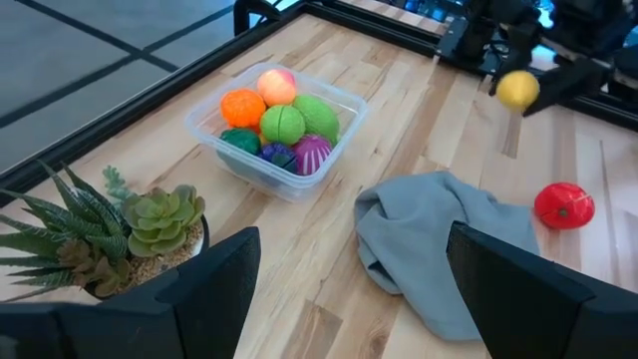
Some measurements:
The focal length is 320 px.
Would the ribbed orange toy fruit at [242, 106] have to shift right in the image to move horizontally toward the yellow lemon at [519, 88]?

yes

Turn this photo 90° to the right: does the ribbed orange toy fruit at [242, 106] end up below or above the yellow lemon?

above

